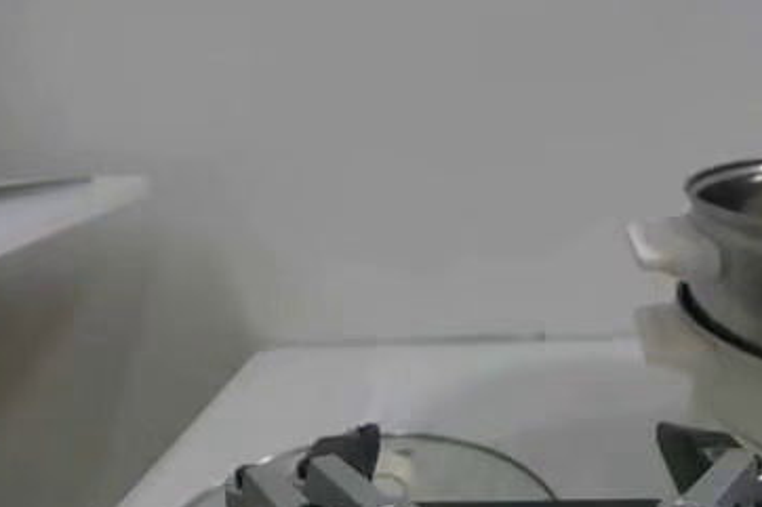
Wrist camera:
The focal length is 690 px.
(1) Wider than 30 mm? I mean the handle at [676, 251]. Write 1 for yes and 0 for no.
Solution: 1
(2) How far is the handle at [676, 251] from me, looking through this camera? [mm]
Solution: 391 mm
